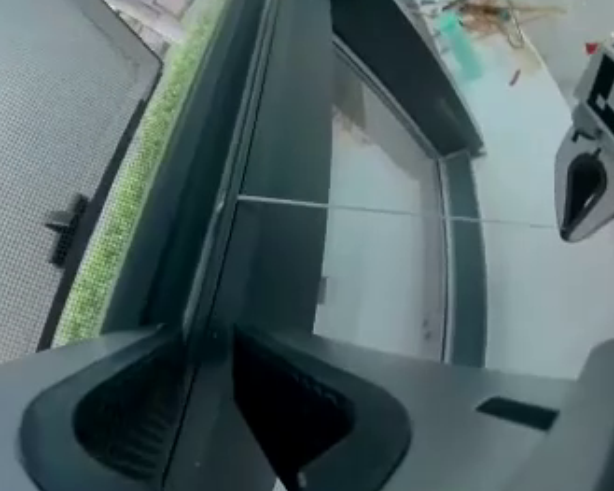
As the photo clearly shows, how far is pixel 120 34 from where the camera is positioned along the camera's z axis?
1.148 ft

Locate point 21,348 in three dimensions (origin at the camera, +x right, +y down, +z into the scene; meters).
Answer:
(-0.385, 0.178, 0.270)

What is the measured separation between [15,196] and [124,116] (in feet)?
0.798

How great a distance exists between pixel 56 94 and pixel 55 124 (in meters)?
0.053

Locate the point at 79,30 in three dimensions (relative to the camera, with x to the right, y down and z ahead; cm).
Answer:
(-37.0, -36.8, 28.4)

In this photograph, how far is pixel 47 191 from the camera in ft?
0.954

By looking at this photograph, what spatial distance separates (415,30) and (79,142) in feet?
2.029

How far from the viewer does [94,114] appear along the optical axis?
0.344m

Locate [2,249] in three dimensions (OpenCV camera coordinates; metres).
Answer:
(-0.395, 0.029, 0.238)

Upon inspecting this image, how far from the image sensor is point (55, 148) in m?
0.291

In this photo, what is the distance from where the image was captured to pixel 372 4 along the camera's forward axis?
38.1 cm

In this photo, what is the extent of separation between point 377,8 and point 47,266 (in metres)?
0.676

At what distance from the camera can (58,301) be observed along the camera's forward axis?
0.313 m

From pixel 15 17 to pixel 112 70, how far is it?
19.9 centimetres

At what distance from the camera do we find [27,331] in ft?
0.910

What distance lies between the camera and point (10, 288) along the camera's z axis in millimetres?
252

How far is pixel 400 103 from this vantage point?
59.5 centimetres

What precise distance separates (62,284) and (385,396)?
1.466ft
